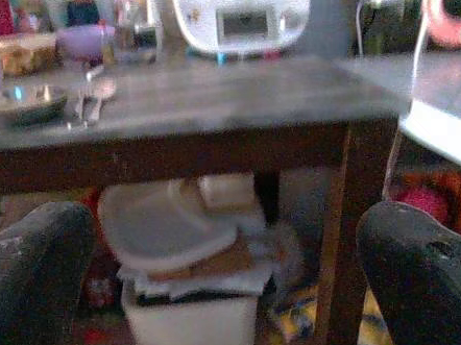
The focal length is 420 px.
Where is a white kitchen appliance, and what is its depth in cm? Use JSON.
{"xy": [261, 19], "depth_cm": 81.5}
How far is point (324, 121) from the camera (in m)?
0.51
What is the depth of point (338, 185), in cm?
57.3
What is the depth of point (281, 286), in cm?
98.0
